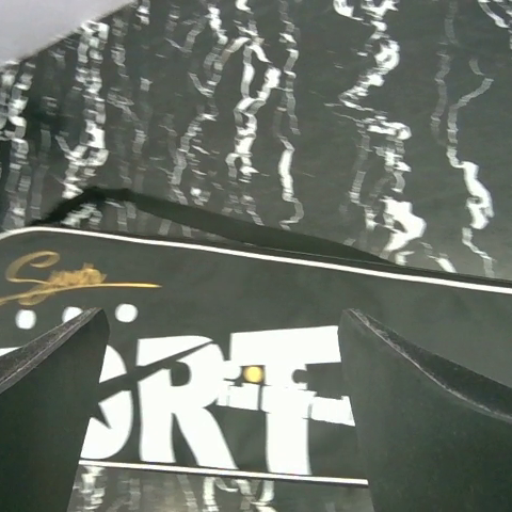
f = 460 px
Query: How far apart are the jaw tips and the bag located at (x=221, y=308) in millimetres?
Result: ~232 millimeters
